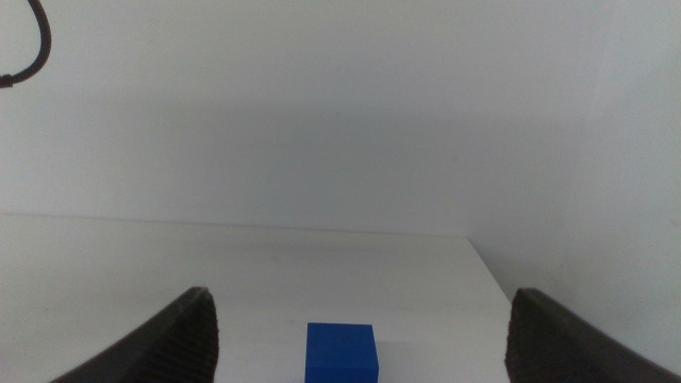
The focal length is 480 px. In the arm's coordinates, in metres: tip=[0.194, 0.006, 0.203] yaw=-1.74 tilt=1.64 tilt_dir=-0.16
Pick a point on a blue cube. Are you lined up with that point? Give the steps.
Blue cube: at (342, 357)
Where the gripper would land if lowered straight down: below the picture
Gap right in the picture: about 0.006 m
Gap up in the picture: about 0.184 m
Picture right, in the arm's axes = (cos(yaw), sin(yaw)) = (cos(-1.74), sin(-1.74)) = (-0.168, -0.986)
Picture up, in the arm's axes = (-sin(yaw), cos(yaw)) = (0.986, -0.168)
Move = gap right * picture right + gap up * picture up = 0.006 * (-0.168, -0.986) + 0.184 * (0.986, -0.168) = (0.180, -0.037) m
New position = tip + move = (0.194, 0.006) + (0.180, -0.037) = (0.374, -0.031) m
Length of the move = sqrt(0.180^2 + (-0.037)^2) = 0.184 m
Lined up (within 0.02 m)? 0.184 >= 0.02, so no
